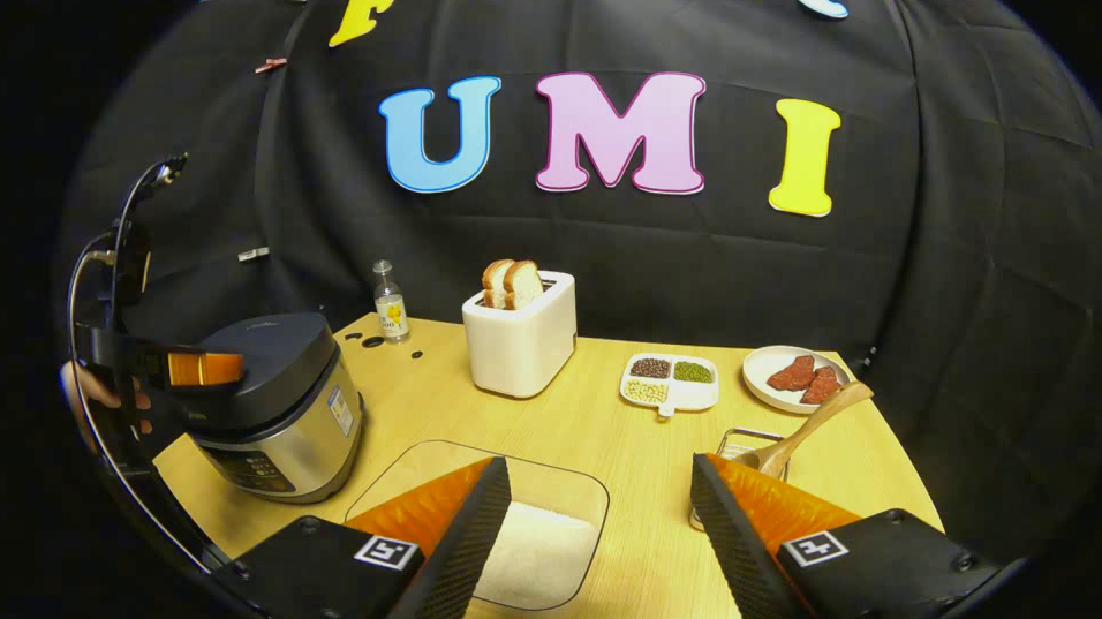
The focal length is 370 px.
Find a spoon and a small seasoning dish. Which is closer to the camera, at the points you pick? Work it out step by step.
Spoon: at (768, 459), depth ≈ 29.1 cm
Small seasoning dish: at (671, 380), depth ≈ 59.2 cm
Comparison: 29.1 < 59.2
Closer to the camera: spoon
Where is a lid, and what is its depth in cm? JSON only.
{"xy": [287, 344], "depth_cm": 30.1}
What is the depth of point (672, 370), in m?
0.624
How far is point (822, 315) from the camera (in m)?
0.823
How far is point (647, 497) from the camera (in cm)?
35.9
